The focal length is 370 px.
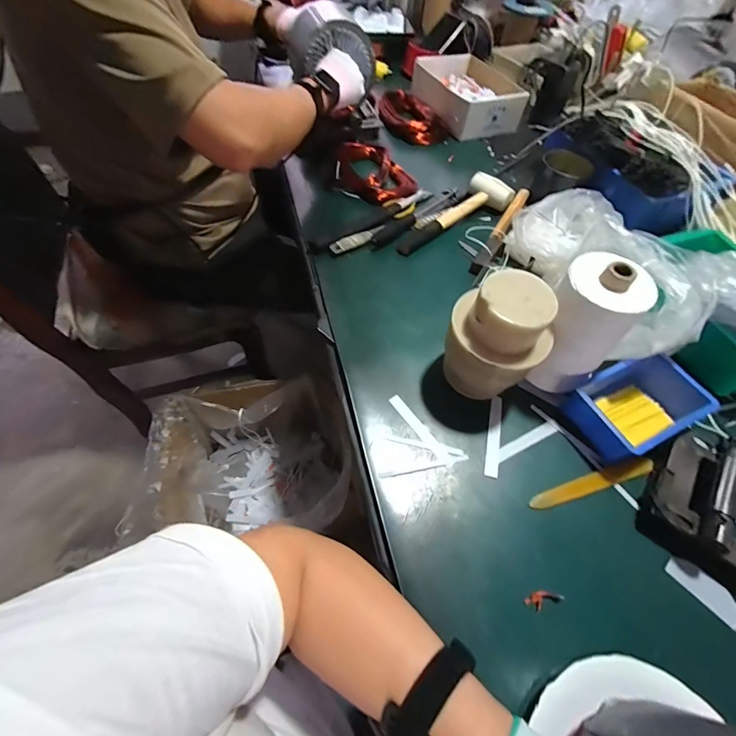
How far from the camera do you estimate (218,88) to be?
0.485m

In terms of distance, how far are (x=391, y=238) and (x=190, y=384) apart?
2.783 ft

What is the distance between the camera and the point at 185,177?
71.4 cm

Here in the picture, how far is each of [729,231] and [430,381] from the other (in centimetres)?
61.3

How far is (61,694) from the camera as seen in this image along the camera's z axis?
0.134 meters

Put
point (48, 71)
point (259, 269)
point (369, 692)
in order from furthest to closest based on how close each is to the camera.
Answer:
point (259, 269)
point (48, 71)
point (369, 692)

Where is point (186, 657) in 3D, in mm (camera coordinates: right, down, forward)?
(-91, 145, 185)

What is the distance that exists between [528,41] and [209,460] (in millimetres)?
1584

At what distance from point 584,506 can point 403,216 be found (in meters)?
0.543

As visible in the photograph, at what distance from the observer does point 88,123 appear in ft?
1.996

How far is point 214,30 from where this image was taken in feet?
3.022

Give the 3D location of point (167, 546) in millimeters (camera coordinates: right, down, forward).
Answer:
(-136, 122, 252)

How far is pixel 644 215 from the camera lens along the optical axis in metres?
0.706

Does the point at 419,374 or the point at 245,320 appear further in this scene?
the point at 245,320

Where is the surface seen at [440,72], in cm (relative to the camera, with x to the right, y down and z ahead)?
(19.4, -79.0, 99.1)

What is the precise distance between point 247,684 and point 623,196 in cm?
89.1

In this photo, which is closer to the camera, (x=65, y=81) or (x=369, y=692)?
(x=369, y=692)

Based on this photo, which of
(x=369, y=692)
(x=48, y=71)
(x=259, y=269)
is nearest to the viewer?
(x=369, y=692)

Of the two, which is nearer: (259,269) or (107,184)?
(107,184)

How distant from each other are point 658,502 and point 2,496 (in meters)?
1.665

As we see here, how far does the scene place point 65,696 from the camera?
13.4 cm

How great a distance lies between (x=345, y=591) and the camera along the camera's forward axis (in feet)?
0.936

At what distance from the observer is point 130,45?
0.455 metres
